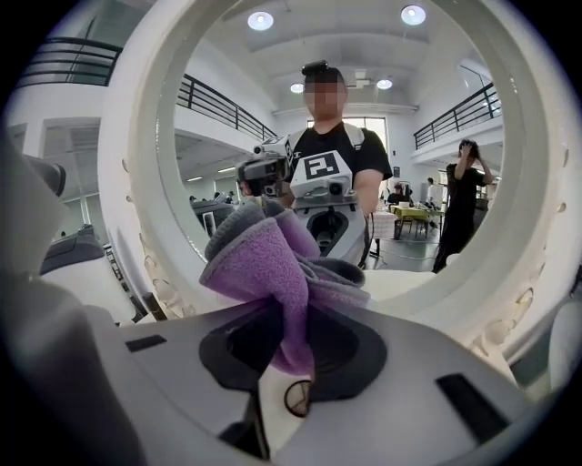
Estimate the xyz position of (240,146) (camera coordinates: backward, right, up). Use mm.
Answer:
(-2995, -1329, 2153)

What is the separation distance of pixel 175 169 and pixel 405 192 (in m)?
6.103

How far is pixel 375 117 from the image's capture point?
13.335 ft

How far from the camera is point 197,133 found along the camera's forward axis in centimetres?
186.4

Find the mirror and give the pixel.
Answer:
(418, 136)

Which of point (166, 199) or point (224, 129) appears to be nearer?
point (166, 199)

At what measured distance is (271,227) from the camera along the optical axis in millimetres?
99

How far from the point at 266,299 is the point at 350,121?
21.656 ft

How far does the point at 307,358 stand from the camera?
0.311ft

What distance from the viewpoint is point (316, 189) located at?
7.73 inches

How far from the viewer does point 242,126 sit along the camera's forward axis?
3.067m

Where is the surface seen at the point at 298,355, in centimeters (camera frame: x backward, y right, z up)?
(-9.5, 0.4, -10.6)

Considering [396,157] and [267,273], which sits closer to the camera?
[267,273]

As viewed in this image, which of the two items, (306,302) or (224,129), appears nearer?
(306,302)

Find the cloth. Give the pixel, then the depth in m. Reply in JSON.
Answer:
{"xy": [264, 263], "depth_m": 0.094}

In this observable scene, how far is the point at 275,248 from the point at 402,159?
6575 mm

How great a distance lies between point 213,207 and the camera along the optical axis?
75.2cm

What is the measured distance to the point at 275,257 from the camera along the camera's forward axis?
0.314ft

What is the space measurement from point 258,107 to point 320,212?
17.724ft
